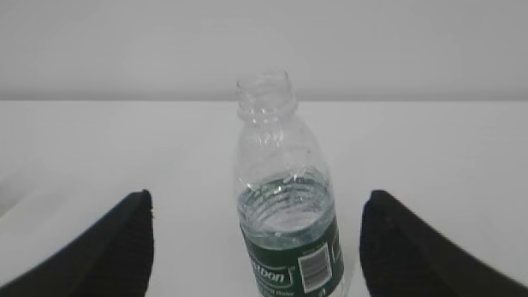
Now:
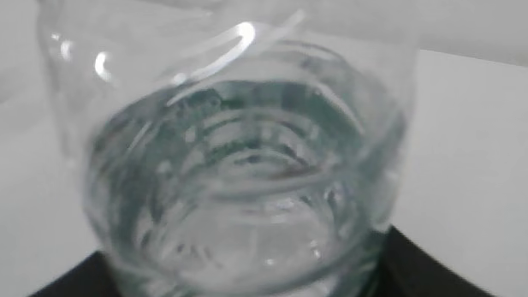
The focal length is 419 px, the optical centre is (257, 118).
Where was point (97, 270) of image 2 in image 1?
on the gripper
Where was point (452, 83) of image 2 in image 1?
[337, 118]
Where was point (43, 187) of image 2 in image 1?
hidden
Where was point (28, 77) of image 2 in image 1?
[31, 176]
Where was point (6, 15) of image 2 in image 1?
out of view
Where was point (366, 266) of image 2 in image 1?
on the gripper
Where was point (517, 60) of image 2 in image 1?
[372, 96]
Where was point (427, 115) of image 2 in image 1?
[326, 141]
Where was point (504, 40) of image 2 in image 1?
[361, 86]
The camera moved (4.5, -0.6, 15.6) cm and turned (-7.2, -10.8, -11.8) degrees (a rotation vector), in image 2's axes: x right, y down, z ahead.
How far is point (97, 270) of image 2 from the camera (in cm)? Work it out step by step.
Match in image 1: it moves with the camera, so can't triangulate
Depth ≈ 7.9 cm
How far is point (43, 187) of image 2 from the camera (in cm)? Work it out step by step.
Match in image 1: hidden, so can't triangulate
Depth ≈ 27.1 cm
